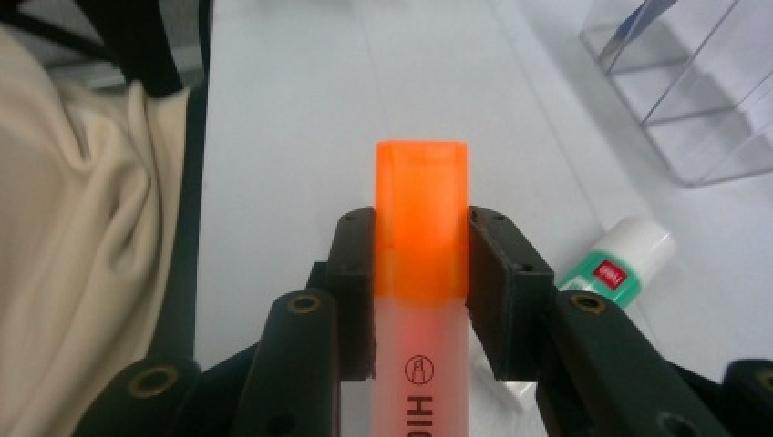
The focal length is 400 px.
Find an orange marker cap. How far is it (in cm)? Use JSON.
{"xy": [420, 166], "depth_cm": 9.5}
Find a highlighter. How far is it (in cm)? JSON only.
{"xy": [420, 257], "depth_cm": 9.5}
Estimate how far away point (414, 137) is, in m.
0.226
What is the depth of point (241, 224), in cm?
20.6
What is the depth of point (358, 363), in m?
0.079
